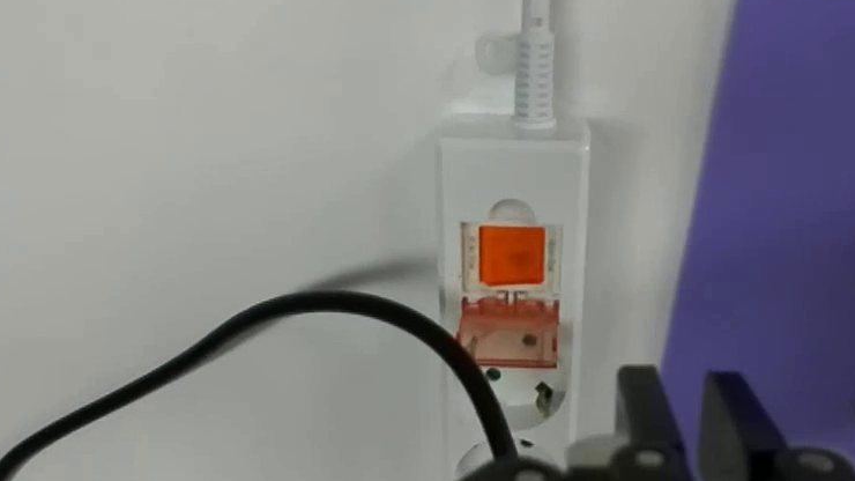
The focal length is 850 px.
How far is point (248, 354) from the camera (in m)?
0.339
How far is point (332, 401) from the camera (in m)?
0.348
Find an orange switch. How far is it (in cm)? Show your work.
Position in the image: (513, 245)
Edges: (480, 256), (545, 256)
Size in the image = 545 - 480 = 65 px
Physical size ≈ 2.2 cm
Distance from the camera = focal length · physical size / size in the image = 850 · 2.2 / 65 = 28.8 cm
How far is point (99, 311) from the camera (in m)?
0.333
